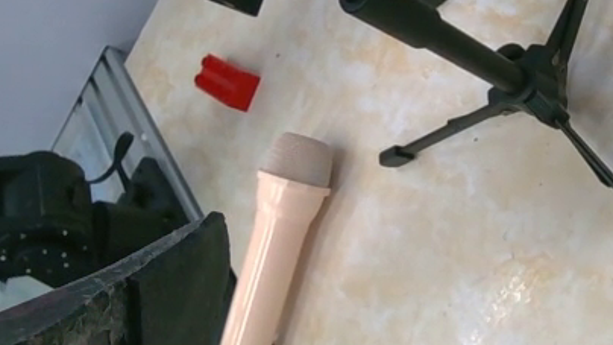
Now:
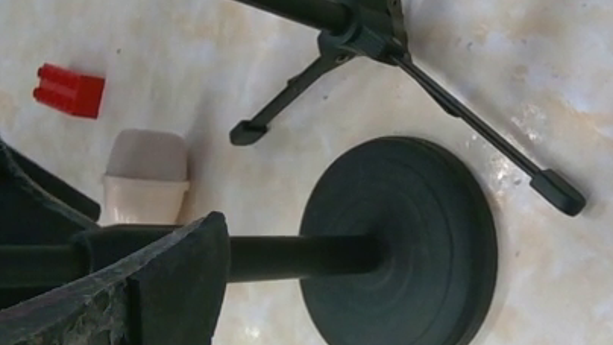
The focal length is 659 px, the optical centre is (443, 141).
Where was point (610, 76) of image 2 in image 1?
out of view
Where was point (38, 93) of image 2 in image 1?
[199, 80]
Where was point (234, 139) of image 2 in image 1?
[383, 160]
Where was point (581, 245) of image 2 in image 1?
out of view
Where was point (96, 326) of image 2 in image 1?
on the gripper
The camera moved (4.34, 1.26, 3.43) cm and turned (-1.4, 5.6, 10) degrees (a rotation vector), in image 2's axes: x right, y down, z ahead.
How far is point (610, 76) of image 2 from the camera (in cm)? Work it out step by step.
Match in image 1: out of view, so can't triangulate
Depth by eye: about 26.1 cm
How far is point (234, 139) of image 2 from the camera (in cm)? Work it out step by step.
Match in image 1: (383, 160)
Lens distortion: small
With the camera's turn undone = (383, 160) rotated by (1.4, -5.6, -10) degrees = (321, 160)
Shift in x = 321 - 234 = 87 px
Pixels from centre = 321 - 443 = -122 px
Depth = (focal length * move right - pixels from centre * move ahead) / shift = (659 * 4.34 - (-122) * 3.43) / 87 = (2860.06 - (-418.46)) / 87 = 3278.52 / 87 = 37.7 cm
